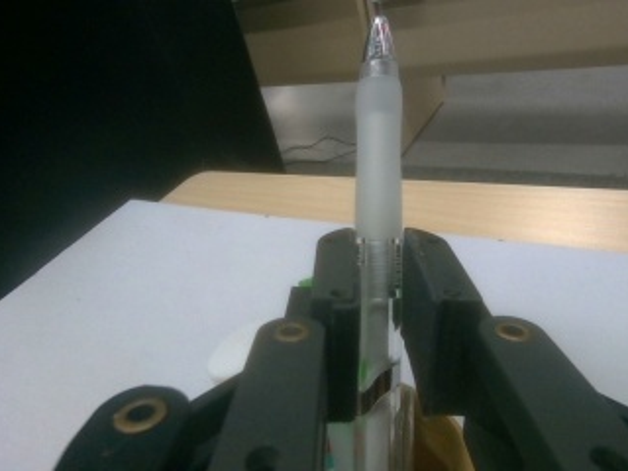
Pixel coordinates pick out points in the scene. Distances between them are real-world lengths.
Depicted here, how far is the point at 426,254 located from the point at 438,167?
1.648 m

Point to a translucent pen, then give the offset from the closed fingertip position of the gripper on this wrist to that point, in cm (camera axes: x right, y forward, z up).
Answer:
[377, 148], offset (-0.4, -2.9, 2.4)

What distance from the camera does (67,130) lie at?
826mm

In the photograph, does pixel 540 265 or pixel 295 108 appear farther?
pixel 295 108

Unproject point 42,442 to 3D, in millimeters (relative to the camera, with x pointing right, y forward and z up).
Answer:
(-155, 252, -118)

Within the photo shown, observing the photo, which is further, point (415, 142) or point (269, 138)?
point (415, 142)

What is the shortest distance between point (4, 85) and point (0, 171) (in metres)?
0.143

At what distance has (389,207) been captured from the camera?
0.083 metres

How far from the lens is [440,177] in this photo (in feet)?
5.192

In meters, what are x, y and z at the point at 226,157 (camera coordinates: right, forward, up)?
(-0.235, 1.177, 0.211)

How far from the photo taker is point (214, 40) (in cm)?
110.4

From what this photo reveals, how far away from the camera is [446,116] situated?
1969mm

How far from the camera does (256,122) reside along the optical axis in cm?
127.2

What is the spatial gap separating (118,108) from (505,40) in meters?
1.132

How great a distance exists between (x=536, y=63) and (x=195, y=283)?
1.385m

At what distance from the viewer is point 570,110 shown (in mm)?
1730

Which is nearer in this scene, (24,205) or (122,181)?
(24,205)

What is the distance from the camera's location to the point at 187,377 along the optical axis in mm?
260
